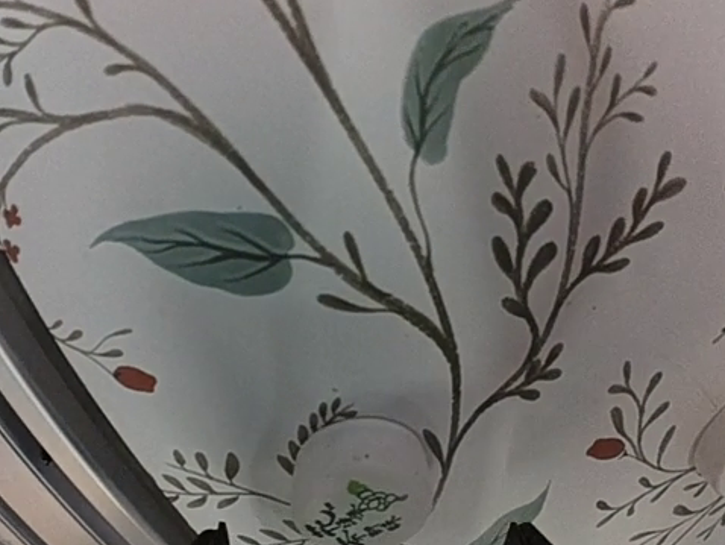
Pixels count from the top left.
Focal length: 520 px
what is distance of the spot at pixel 11,176 to the camera
Answer:
Roughly 2.9 inches
Does the spot at pixel 190,18 appear deeper in the image than the spot at pixel 213,319?
Answer:
No
I want to know how far the spot at pixel 200,208 is from the camera.
Answer:
Roughly 3.1 inches
Depth of the spot at pixel 234,366 from the viewer?
Answer:
Roughly 3.6 inches
